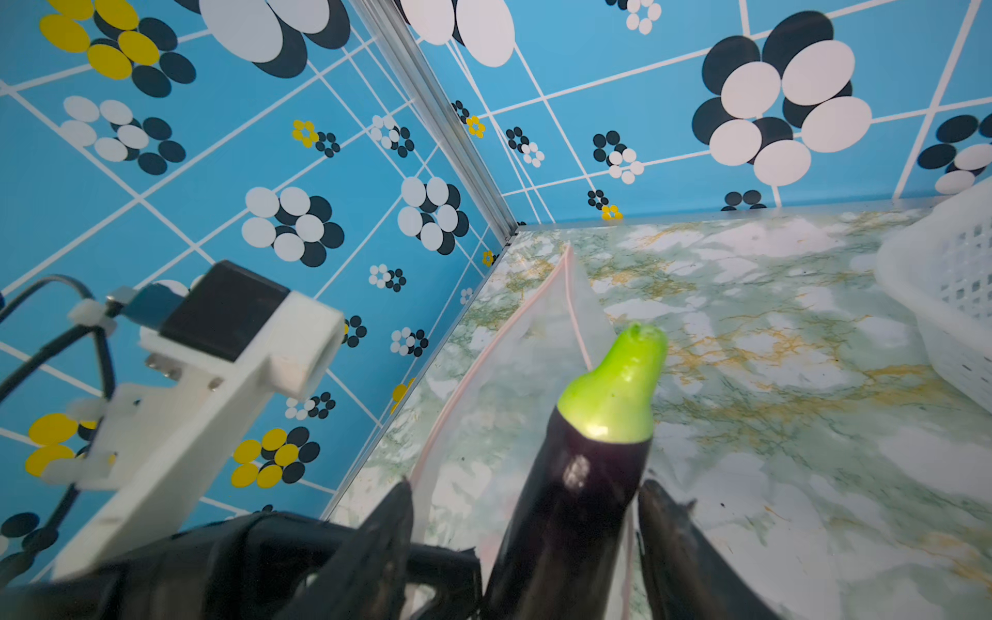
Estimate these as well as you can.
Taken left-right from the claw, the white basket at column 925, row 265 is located 27.0 centimeters right.
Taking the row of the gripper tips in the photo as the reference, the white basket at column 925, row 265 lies above it.
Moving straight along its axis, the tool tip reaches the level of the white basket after 15.6 centimeters.
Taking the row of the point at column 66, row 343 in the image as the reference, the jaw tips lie below it.
